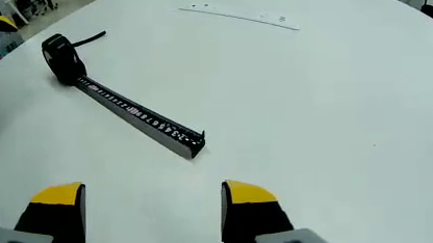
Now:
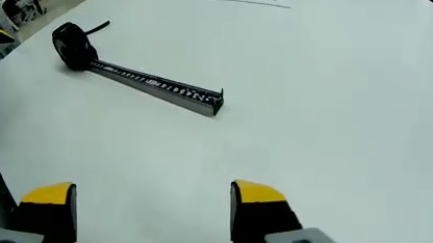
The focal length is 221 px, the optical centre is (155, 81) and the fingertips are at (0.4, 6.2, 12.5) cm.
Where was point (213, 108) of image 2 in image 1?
[191, 150]
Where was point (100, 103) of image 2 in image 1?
[80, 125]
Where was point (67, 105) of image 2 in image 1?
[52, 121]
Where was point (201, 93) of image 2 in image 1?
[181, 132]
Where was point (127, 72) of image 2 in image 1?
[111, 94]
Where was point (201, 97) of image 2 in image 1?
[180, 135]
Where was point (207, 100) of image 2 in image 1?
[186, 140]
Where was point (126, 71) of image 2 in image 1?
[110, 93]
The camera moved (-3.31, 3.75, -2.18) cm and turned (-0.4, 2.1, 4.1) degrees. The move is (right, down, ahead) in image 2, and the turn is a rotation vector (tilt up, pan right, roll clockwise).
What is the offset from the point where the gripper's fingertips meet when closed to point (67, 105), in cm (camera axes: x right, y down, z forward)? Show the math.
In image 1: (52, 121)
Lens distortion: too large to triangulate
Estimated depth: about 33.9 cm
Right of the camera: about -14.4 cm
Down from the camera: about 3.9 cm
From the fingertips = (right, down, depth) - fingertips = (-14.4, 3.9, 33.9) - (0.4, 6.2, 12.5) = (-14.8, -2.3, 21.4) cm
Would closing now pinch that exact spot? no
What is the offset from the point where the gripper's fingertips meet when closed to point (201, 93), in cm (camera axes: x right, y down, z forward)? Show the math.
In image 1: (181, 132)
Lens distortion: small
With the camera's turn undone = (181, 132) rotated by (0.4, -2.1, -4.1) degrees = (176, 128)
Disparity in y = 128 - 93 = 35 px
Pixels from centre = 128 - 81 = 47 px
Depth = (focal length * move down - pixels from centre * move ahead) / disparity = (221 * 3.75 - 47 * (-2.18)) / 35 = (828.75 - (-102.46)) / 35 = 931.21 / 35 = 26.6 cm
Right of the camera = (x - centre x) * depth / focal length = (201 - 155) * 26.6 / 221 = 5.5 cm
Down from the camera = (y - centre y) * depth / focal length = (93 - 81) * 26.6 / 221 = 1.4 cm
From the fingertips = (right, down, depth) - fingertips = (5.5, 1.4, 26.6) - (0.4, 6.2, 12.5) = (5.1, -4.8, 14.1) cm
Would closing now pinch that exact spot? no
